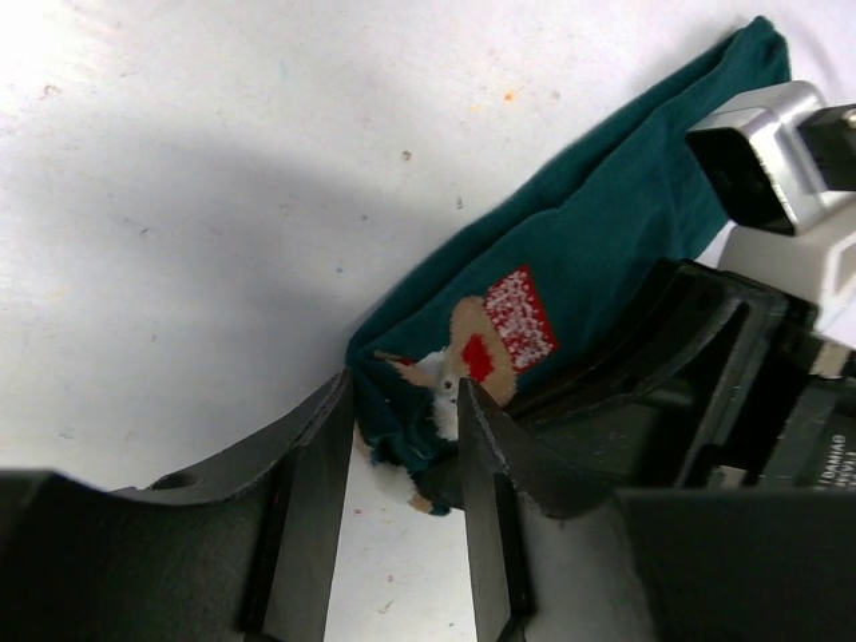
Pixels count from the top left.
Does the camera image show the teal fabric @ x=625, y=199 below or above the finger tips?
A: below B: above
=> B: above
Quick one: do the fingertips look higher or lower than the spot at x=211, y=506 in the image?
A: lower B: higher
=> B: higher
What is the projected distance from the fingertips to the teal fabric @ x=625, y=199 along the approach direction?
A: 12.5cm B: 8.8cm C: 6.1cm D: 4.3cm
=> B: 8.8cm
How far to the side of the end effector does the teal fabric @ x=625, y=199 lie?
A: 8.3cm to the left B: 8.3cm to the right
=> B: 8.3cm to the right
